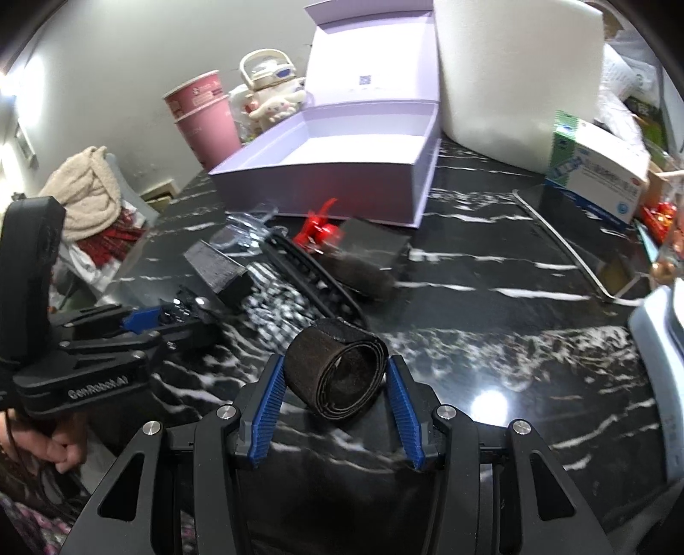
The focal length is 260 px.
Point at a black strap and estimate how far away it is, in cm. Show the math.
Location: (333, 369)
Edges: (313, 410), (352, 325)
Apparent size = sqrt((352 - 313)^2 + (410 - 325)^2) = 94 px
Actual size: about 4.0 cm
Depth = focal length * actual size / apparent size = 260 * 4.0 / 94 = 11.1 cm
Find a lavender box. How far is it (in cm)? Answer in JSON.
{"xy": [362, 143], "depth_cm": 33.4}
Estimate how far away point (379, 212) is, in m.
0.21
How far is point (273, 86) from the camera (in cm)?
32.8
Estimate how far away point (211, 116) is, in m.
0.26
